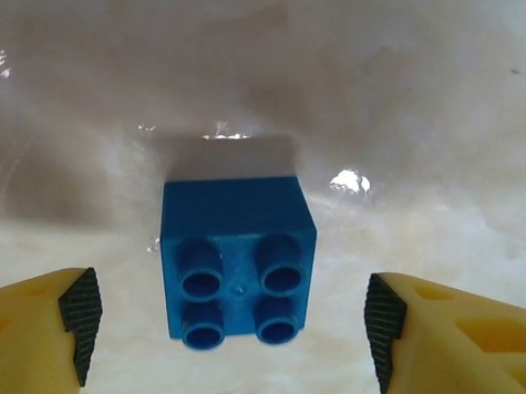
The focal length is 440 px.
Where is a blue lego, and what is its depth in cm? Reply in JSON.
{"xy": [238, 237], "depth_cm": 8.7}
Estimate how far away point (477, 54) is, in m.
0.092
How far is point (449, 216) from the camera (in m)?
0.114
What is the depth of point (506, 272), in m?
0.127
